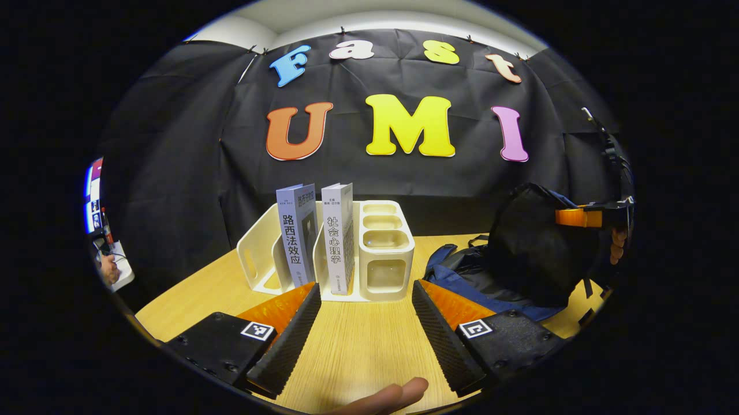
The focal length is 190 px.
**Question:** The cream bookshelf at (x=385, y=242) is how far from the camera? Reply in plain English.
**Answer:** I'd say 36.2cm.

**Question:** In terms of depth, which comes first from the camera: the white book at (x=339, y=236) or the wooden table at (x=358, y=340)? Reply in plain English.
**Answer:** The wooden table sits closer.

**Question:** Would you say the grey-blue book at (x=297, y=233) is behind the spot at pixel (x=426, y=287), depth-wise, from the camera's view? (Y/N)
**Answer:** Y

